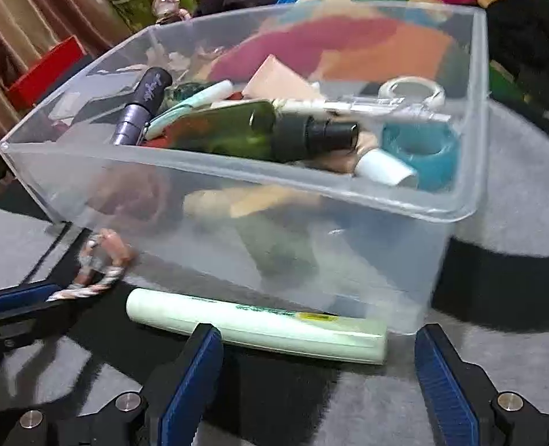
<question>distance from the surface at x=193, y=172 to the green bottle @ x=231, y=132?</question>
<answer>2.9 inches.</answer>
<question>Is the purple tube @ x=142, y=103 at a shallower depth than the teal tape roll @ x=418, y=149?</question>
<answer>Nope.</answer>
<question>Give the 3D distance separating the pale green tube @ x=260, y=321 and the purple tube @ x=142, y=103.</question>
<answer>7.8 inches.</answer>
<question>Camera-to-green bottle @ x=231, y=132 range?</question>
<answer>6.4 inches.</answer>
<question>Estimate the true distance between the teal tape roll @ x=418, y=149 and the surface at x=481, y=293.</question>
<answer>3.0 inches.</answer>
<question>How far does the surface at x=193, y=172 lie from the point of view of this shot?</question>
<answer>3.7 inches.</answer>
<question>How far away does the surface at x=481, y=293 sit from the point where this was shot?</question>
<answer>4.7 inches.</answer>
